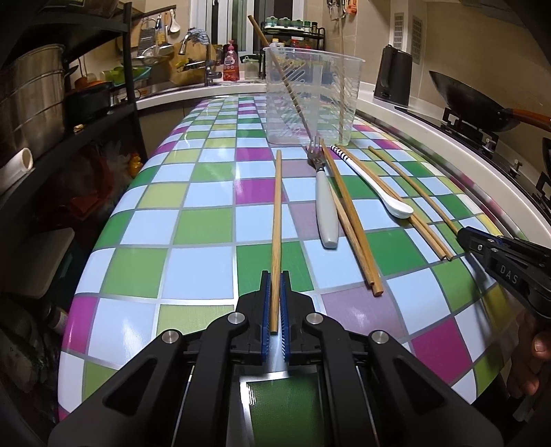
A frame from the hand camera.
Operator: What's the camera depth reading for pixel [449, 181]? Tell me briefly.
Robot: It's roughly 26.0 cm from the lens.
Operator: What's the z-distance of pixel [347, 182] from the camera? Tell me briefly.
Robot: It's roughly 23.2 cm from the lens.
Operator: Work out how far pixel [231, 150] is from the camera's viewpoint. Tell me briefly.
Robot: I'd say 28.9 cm.
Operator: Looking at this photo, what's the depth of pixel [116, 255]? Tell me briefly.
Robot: I'd say 13.3 cm.
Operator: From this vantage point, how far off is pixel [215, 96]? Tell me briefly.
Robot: 72.7 cm or so.
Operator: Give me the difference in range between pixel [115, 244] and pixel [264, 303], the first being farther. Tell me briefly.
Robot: Close to 5.7 cm.
